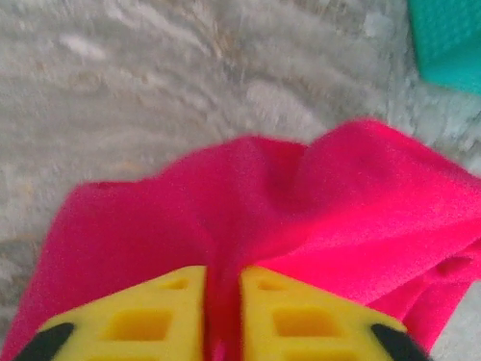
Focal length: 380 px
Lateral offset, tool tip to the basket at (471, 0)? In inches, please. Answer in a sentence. The lateral offset of the basket at (471, 0) from the gripper fingertips is 9.3 in right.
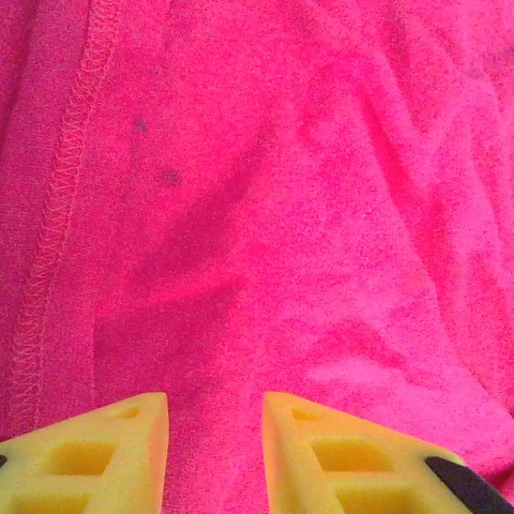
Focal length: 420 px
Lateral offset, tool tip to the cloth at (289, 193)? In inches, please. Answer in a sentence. The lateral offset of the cloth at (289, 193) from the gripper fingertips is 1.0 in right.
